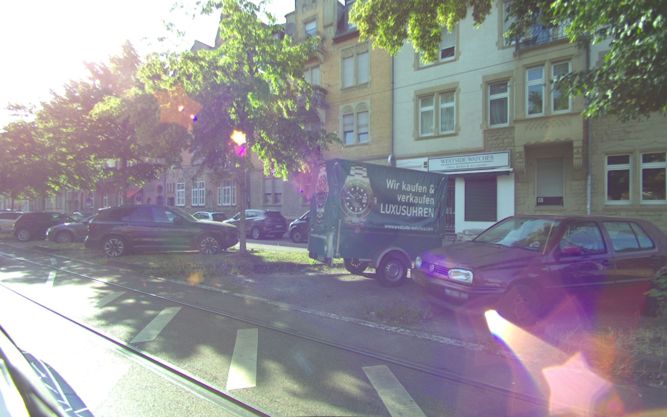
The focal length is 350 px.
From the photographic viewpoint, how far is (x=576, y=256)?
170 inches

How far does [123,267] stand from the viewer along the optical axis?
8958 millimetres

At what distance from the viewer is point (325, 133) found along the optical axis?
8.82 m

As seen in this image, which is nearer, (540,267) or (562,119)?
(540,267)

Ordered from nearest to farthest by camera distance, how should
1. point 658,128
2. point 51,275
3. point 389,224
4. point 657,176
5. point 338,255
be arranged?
point 338,255, point 389,224, point 51,275, point 658,128, point 657,176

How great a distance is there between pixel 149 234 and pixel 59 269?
2.42m

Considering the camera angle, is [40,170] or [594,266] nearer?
[594,266]

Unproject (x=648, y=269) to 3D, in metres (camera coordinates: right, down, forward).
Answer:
(4.36, 0.83, 4.73)

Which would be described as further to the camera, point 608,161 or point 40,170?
point 40,170

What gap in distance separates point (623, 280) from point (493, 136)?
12.8 metres

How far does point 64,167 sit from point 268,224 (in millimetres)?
12638

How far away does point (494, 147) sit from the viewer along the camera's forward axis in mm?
15952

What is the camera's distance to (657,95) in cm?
361

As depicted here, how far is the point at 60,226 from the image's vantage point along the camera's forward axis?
14833mm

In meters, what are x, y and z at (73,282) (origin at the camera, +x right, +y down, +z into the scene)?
(-5.61, 1.60, 7.63)

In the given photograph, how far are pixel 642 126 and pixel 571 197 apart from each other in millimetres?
3337

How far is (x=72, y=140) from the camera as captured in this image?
38.9ft

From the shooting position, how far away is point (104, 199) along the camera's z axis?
138ft

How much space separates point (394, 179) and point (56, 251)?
12.4 metres

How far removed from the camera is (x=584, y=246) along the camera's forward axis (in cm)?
420

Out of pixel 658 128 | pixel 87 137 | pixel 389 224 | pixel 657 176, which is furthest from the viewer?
pixel 657 176

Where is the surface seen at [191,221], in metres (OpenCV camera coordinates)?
(-4.55, 0.47, 11.54)

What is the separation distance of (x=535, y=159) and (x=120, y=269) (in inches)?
629
